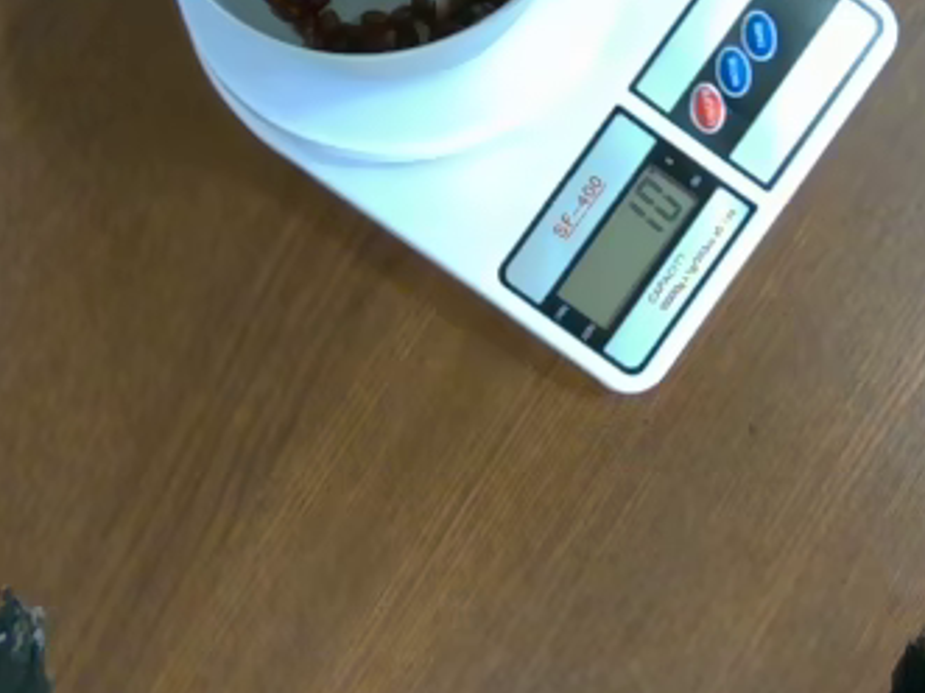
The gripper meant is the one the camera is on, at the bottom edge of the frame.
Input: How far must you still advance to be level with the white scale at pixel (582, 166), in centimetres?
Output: about 21.4 centimetres
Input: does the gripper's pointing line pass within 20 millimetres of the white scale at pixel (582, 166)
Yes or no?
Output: no
